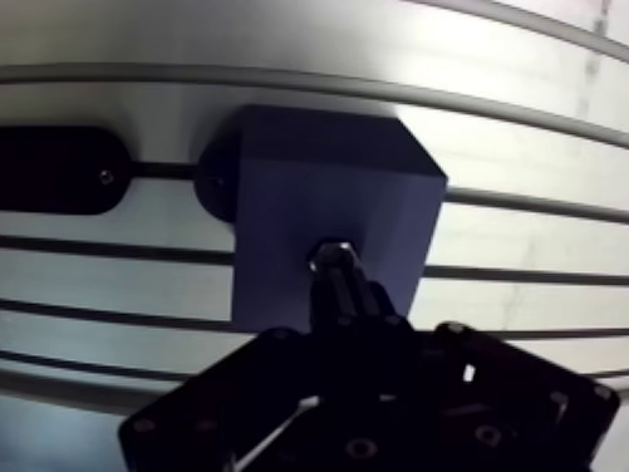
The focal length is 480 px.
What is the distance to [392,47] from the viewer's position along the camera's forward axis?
0.688 feet

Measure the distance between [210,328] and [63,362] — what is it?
4.65 inches

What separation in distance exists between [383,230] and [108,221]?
0.15 metres

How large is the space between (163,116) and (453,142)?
0.14m

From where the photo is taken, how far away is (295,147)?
6.89 inches

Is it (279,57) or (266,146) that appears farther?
(279,57)

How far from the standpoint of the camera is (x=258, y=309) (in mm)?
191

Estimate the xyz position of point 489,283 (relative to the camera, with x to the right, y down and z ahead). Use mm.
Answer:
(110, 29, 288)

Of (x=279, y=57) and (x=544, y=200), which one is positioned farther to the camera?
(x=544, y=200)

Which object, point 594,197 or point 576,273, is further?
point 576,273

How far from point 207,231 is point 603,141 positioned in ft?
0.78

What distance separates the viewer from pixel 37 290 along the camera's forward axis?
0.26 meters

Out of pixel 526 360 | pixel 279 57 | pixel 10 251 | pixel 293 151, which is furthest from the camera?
pixel 10 251

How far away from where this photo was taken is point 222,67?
214 mm

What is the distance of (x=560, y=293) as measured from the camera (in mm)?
300

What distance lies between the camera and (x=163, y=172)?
0.774 ft

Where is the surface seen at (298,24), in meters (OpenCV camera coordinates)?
(-0.006, -0.094, 0.201)

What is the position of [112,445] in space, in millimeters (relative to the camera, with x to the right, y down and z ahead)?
(-154, 164, 326)

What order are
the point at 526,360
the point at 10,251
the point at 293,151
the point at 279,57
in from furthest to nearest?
the point at 10,251, the point at 279,57, the point at 293,151, the point at 526,360

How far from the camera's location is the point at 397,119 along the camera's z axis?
0.23m

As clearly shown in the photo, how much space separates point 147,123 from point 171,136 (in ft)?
0.04

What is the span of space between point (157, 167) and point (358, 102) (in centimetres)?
10.6

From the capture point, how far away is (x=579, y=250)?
0.28 m
